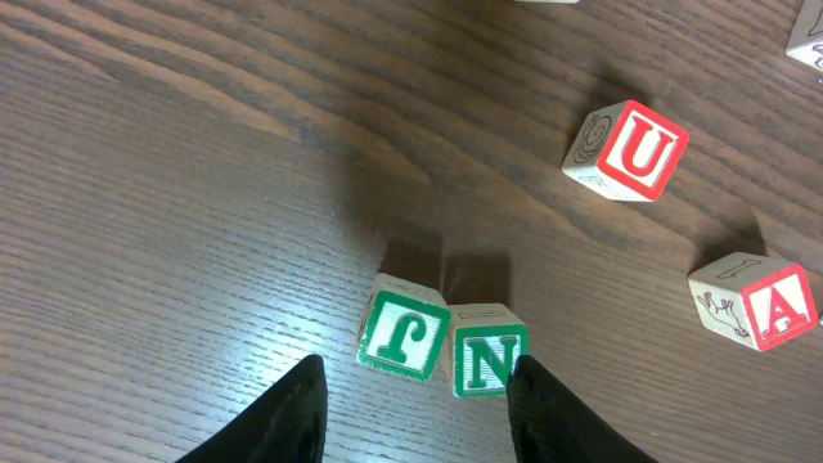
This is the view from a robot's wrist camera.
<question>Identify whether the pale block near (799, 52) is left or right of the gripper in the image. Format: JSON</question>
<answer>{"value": "right"}</answer>
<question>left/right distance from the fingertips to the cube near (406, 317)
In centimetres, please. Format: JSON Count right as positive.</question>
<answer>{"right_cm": -0.2}</answer>
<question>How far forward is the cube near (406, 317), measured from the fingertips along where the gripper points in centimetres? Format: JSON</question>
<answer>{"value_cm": 5.6}</answer>
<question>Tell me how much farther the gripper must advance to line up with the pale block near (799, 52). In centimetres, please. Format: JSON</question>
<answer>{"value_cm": 13.7}</answer>
